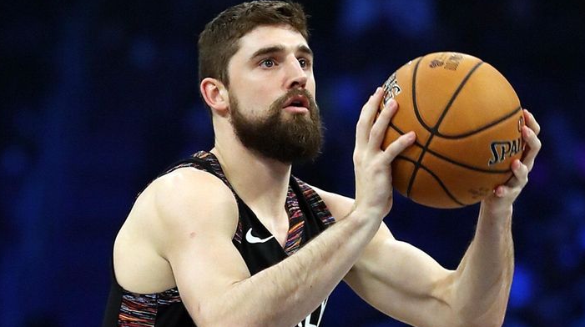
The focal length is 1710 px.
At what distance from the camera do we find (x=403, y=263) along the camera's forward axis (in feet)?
21.4

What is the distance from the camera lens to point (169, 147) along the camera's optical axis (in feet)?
32.4

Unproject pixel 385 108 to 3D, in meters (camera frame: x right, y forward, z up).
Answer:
(0.26, 4.78, 0.15)

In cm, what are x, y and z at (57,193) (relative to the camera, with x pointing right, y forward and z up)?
(-133, 971, -17)

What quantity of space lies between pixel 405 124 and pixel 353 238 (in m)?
0.41

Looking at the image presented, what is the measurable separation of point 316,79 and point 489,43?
116 centimetres

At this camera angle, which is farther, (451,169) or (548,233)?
(548,233)

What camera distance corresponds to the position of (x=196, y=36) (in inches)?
404

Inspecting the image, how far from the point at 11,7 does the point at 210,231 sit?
4.98 meters

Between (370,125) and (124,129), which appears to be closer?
(370,125)

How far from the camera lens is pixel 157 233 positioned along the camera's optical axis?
556 cm

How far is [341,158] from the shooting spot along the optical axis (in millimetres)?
10218

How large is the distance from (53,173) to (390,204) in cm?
494

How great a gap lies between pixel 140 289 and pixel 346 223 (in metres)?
1.09

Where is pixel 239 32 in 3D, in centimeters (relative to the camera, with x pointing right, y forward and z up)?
(-20, 638, 49)

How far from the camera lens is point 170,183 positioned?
18.5ft

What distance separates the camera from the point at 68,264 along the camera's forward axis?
960 cm

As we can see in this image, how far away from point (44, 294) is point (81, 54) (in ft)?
4.72

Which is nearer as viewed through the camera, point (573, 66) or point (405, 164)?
point (405, 164)

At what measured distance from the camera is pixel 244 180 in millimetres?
6317

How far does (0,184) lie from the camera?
9.55 m
